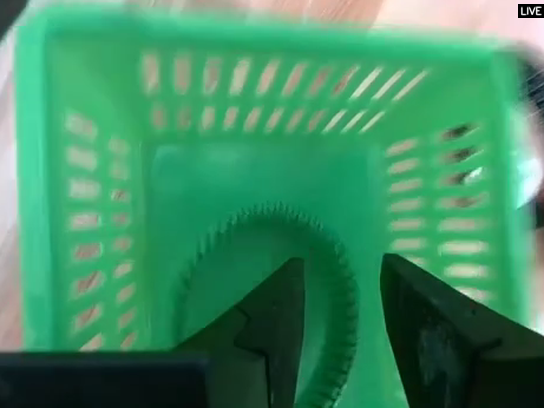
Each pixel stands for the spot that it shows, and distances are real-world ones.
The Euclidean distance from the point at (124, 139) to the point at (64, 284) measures 48 millimeters.
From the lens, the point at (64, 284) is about 79 millimeters away.
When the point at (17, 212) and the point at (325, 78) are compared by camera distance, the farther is the point at (17, 212).
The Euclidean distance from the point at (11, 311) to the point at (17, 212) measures 30 millimeters.
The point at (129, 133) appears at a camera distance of 116 millimeters.
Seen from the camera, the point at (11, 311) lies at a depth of 122 millimeters.
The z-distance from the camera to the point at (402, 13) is 155 millimeters.
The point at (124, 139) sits 113 millimeters from the camera.
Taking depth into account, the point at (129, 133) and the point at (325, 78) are 59 millimeters apart.
